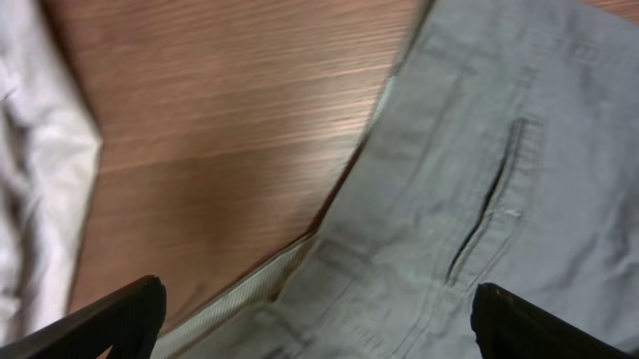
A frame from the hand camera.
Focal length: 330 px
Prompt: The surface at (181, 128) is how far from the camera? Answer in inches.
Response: ~8.9 inches

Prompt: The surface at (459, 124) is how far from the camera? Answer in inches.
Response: ~9.2 inches

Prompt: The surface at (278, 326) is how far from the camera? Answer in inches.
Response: ~9.4 inches

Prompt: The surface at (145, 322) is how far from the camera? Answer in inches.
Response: ~3.4 inches

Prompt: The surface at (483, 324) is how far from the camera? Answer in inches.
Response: ~3.5 inches

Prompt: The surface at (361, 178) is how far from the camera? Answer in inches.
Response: ~9.2 inches

